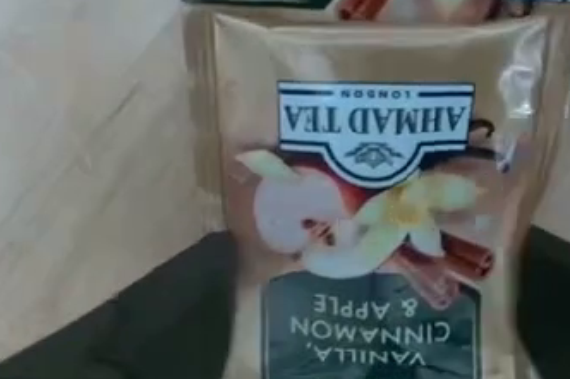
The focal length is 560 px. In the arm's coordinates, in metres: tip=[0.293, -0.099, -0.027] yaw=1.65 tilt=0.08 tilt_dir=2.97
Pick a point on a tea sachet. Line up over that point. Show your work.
Tea sachet: pixel (373, 234)
Going straight down, the gripper lands at: (366, 241)
Gap right in the image ≈ -0.002 m
Gap up in the image ≈ 0.012 m
Image right, in the arm's axes = (cos(yaw), sin(yaw)) = (cos(1.65), sin(1.65)) = (-0.079, 0.997)
Image up, in the arm's axes = (-sin(yaw), cos(yaw)) = (-0.997, -0.079)
Move = gap right × image right + gap up × image up = -0.002 × (-0.079, 0.997) + 0.012 × (-0.997, -0.079) = (-0.012, -0.003) m
Goal = tip + move = (0.293, -0.099) + (-0.012, -0.003) = (0.281, -0.102) m
Length of the move = √((-0.012)² + (-0.003)²) = 0.012 m
Lined up already (within 0.02 m)? 0.012 < 0.02, so yes
